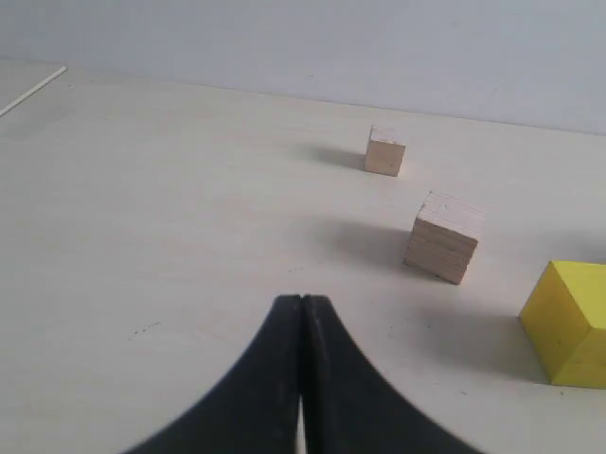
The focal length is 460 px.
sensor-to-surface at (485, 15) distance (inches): 23.1
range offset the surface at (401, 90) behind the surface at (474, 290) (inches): 10.8
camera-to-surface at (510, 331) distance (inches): 13.8
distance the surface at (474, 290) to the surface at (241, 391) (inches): 13.6
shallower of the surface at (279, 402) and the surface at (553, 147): surface at (279, 402)
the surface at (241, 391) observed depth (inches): 2.9
